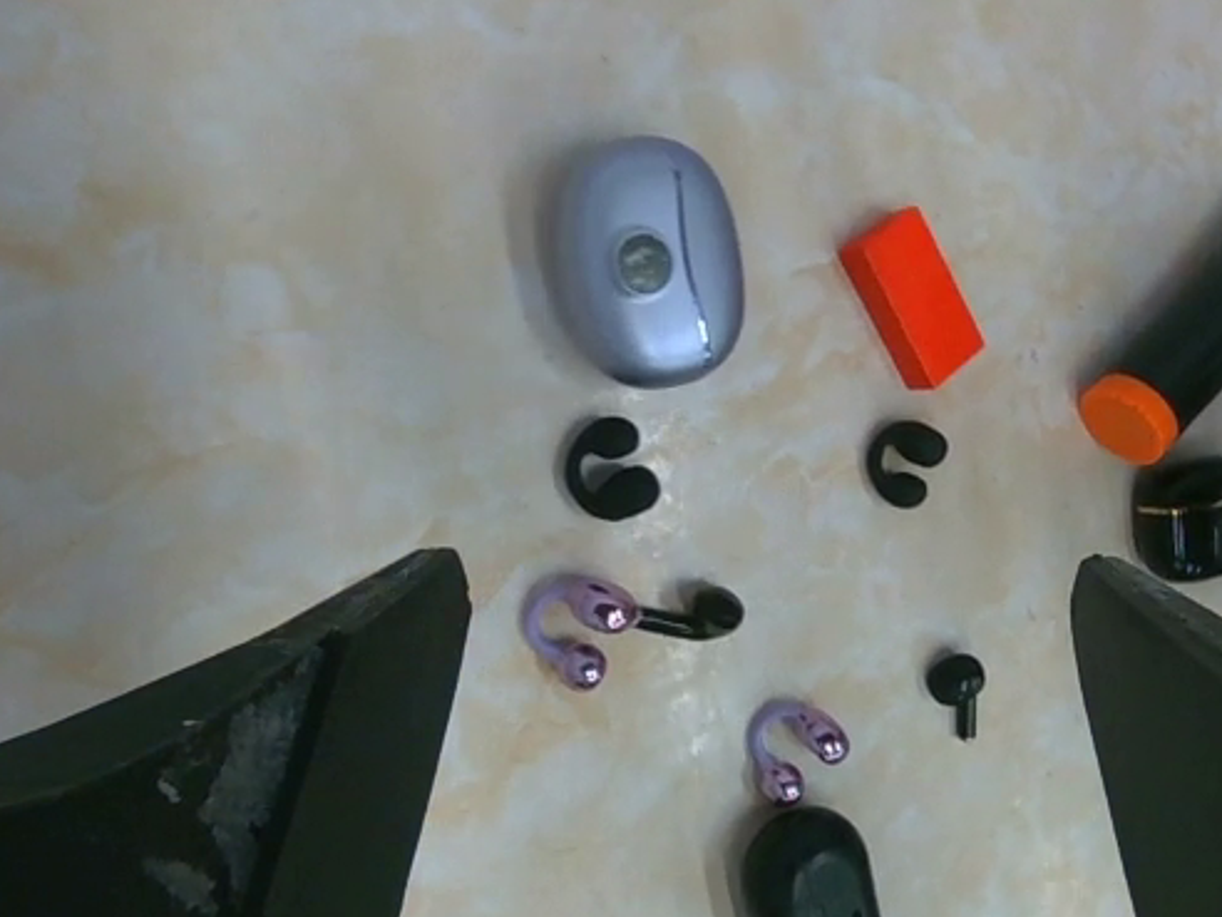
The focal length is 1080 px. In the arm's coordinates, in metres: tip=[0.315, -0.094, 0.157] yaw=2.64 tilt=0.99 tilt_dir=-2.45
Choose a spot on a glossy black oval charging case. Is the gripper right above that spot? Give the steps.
Glossy black oval charging case: at (810, 910)
Spot straight below the gripper: (486, 530)
Gap right in the picture ≈ 0.088 m
Gap up in the picture ≈ -0.108 m
Picture right, in the arm's axes = (cos(yaw), sin(yaw)) = (cos(2.64), sin(2.64)) = (-0.877, 0.481)
Picture up, in the arm's axes = (-sin(yaw), cos(yaw)) = (-0.481, -0.877)
Move = gap right × picture right + gap up × picture up = 0.088 × (-0.877, 0.481) + (-0.108) × (-0.481, -0.877) = (-0.025, 0.137) m
Goal = tip + move = (0.315, -0.094) + (-0.025, 0.137) = (0.290, 0.043) m
Length of the move = √((-0.025)² + 0.137²) = 0.139 m
Lined up (within 0.02 m)? 0.139 ≥ 0.02, so no
